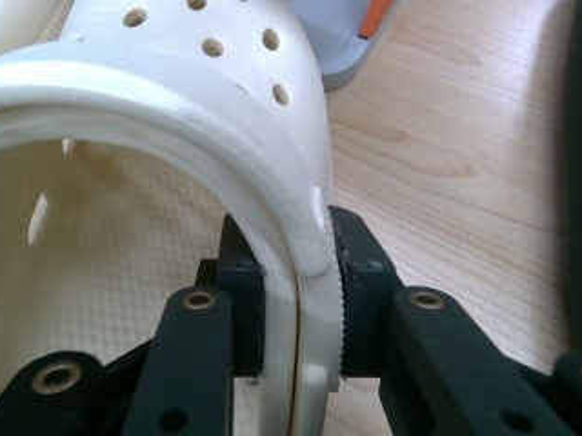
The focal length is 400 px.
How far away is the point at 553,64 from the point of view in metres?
0.207

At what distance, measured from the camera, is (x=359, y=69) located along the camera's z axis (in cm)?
20.3

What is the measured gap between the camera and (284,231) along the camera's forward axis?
0.237ft

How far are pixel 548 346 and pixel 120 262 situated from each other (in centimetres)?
17.3

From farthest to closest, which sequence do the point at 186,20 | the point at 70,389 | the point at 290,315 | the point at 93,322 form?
1. the point at 93,322
2. the point at 186,20
3. the point at 290,315
4. the point at 70,389

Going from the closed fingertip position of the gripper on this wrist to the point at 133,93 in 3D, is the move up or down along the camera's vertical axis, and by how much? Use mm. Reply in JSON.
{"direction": "up", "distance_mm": 25}

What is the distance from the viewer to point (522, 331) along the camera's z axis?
16.3 cm

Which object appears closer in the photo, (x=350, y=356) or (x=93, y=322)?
(x=350, y=356)

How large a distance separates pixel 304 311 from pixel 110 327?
106mm

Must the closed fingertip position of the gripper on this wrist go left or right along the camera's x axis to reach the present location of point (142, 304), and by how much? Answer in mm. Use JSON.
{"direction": "left", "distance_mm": 59}

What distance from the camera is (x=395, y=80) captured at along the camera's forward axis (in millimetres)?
204

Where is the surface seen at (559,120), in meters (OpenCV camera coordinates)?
(0.125, -0.046, 0.195)

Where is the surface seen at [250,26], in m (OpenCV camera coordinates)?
(-0.011, -0.052, 0.105)

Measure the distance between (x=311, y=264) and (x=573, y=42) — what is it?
202 mm

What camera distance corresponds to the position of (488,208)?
18.0 centimetres

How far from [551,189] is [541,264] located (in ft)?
0.117

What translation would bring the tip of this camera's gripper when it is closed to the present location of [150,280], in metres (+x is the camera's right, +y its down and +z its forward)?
(-0.057, 0.019, 0.045)

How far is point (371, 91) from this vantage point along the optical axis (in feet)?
0.663

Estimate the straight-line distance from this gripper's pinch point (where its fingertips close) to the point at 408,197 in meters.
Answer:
0.089

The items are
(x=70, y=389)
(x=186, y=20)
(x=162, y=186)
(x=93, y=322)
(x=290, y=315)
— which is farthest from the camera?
(x=162, y=186)

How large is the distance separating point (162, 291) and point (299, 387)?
0.309ft

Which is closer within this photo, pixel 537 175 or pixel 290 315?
pixel 290 315

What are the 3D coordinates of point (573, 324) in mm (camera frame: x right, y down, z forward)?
(104, 39, 155)

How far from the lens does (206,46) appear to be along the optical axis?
0.098 meters

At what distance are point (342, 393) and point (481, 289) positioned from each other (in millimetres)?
71

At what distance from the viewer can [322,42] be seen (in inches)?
7.82
